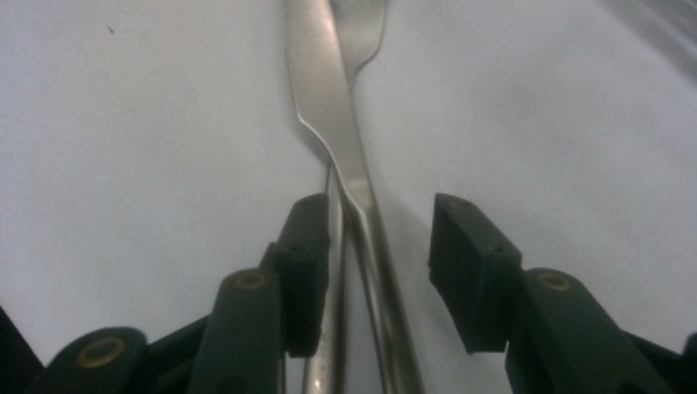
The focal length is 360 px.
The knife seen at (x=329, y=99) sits 130 mm from the camera.
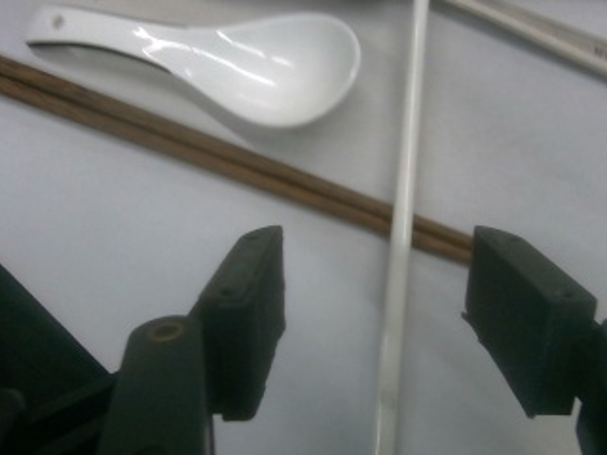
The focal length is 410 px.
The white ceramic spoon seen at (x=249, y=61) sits 147 mm from the camera.
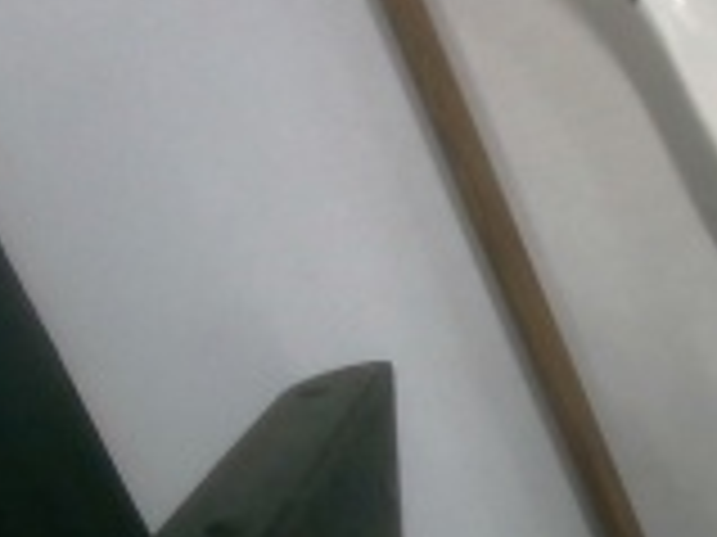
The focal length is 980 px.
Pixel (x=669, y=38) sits 136 mm from the camera.
